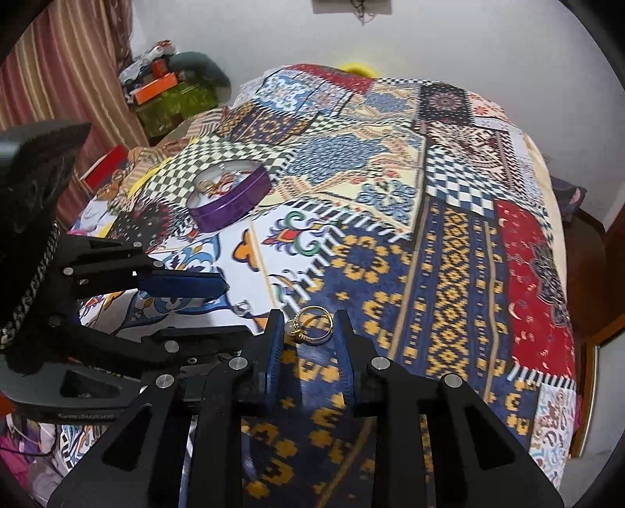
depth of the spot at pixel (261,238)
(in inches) 7.3 in
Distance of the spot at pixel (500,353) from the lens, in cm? 11.0 cm
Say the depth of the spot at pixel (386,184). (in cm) 21.1 cm
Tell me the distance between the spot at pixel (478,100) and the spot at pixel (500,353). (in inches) 25.3 in
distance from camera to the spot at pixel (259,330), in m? 0.134 m
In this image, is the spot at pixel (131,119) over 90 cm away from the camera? Yep
